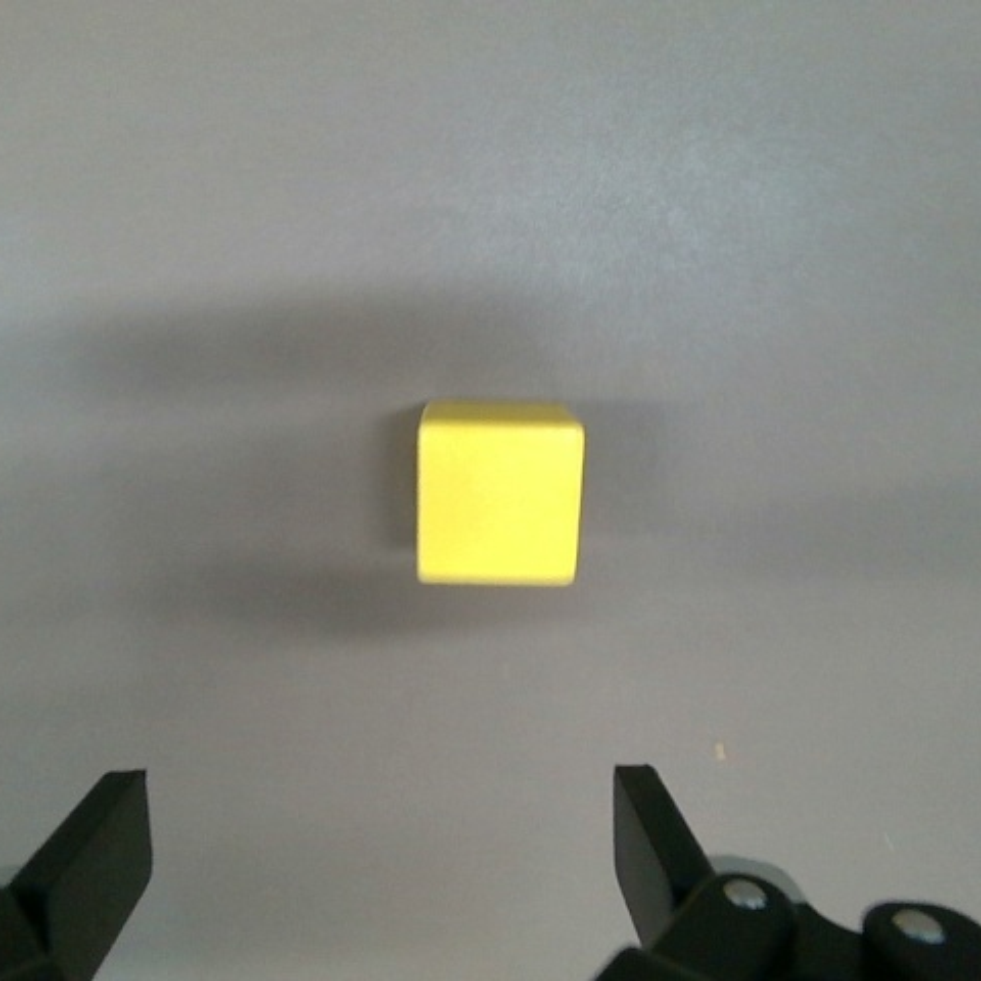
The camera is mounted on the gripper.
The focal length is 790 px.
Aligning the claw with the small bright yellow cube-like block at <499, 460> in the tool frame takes 3.1 centimeters right and 6.1 centimeters up.
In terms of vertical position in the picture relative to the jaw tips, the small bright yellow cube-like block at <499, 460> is further up.
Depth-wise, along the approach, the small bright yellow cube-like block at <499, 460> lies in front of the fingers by 8.1 centimeters.
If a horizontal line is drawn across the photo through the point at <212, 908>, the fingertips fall above it.
